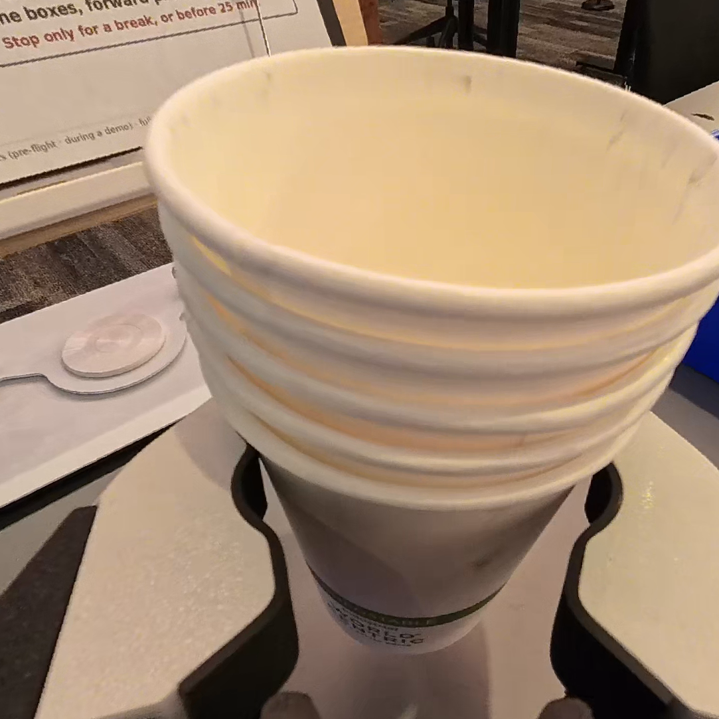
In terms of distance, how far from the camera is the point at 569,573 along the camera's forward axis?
0.070 meters

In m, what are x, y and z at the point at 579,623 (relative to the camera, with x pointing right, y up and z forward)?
(0.029, -0.035, 0.063)

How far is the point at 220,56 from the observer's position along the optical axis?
262 mm

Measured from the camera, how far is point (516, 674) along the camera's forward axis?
7.70 inches

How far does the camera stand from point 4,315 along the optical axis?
1.797m

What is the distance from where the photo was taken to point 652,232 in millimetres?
98

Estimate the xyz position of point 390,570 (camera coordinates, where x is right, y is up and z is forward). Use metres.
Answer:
(0.007, -0.043, 0.102)

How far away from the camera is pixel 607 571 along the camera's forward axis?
0.229ft

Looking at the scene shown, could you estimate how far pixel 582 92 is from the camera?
0.362ft

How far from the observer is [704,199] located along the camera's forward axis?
8.5cm

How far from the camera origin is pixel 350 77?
0.118 m

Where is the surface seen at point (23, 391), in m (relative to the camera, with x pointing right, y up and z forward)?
(-0.198, -0.025, 0.360)
